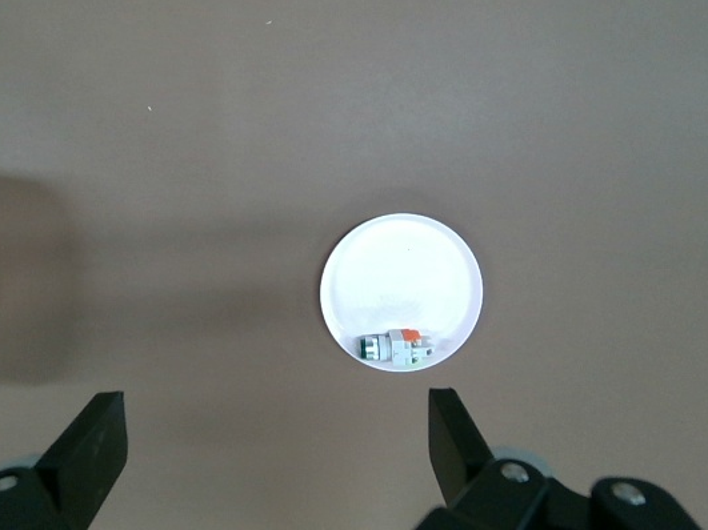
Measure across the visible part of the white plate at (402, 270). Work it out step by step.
Real size: about 18.5 cm
Opposite edges: (320, 292), (482, 292)
Apparent size = 482 - 320 = 162 px
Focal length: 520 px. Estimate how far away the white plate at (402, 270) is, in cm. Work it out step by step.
Depth = focal length * real size / apparent size = 520 * 18.5 / 162 = 59.4 cm
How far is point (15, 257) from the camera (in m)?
0.611
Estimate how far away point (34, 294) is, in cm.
61.5
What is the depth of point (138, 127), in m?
0.593
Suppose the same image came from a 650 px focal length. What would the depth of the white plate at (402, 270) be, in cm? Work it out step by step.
Depth = focal length * real size / apparent size = 650 * 18.5 / 162 = 74.2 cm
